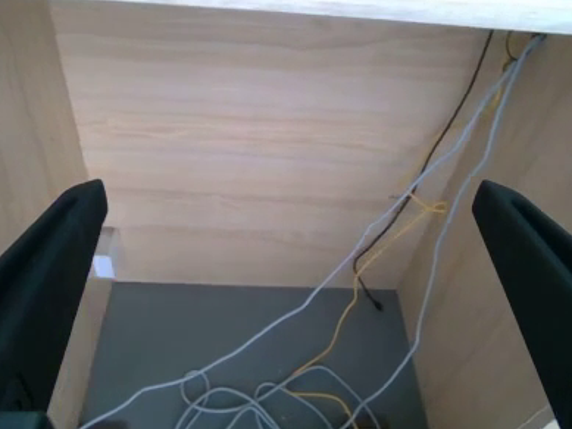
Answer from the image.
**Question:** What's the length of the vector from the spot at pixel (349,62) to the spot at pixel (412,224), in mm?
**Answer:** 428 mm.

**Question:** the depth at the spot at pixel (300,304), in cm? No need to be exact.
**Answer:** 125 cm.

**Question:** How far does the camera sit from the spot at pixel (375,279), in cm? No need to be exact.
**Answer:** 127 cm.

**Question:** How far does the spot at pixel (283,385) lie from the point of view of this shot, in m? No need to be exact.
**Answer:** 1.12 m.

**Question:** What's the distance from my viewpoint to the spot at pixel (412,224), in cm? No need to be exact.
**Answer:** 113 cm.

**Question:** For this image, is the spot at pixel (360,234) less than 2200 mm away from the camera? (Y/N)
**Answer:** Y.

